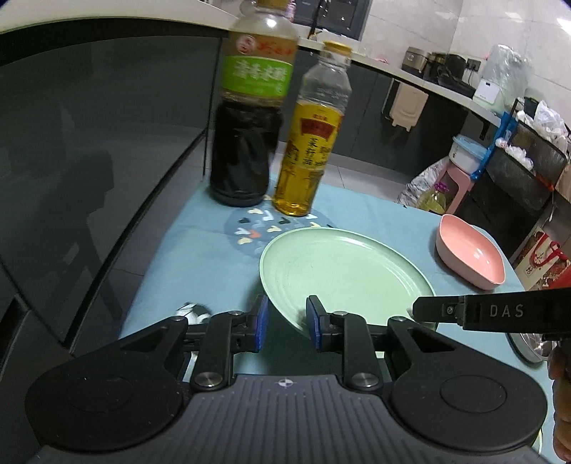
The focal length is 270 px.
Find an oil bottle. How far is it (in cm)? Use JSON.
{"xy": [310, 142], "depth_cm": 28.0}
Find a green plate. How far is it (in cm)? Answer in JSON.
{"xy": [342, 275], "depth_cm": 20.8}
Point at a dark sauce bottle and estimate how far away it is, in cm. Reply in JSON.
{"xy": [249, 118], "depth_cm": 26.5}
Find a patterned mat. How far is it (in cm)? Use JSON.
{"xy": [249, 228], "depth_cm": 31.1}
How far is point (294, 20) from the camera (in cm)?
151.7
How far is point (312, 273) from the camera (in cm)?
20.1
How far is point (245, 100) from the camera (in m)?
0.25
